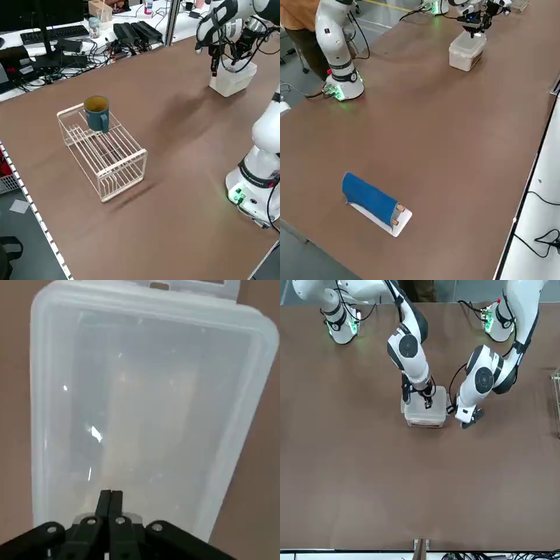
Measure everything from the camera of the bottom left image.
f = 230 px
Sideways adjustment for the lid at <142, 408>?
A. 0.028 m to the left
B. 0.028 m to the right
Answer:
B.
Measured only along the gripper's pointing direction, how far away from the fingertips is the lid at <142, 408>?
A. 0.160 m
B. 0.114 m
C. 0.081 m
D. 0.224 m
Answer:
B.
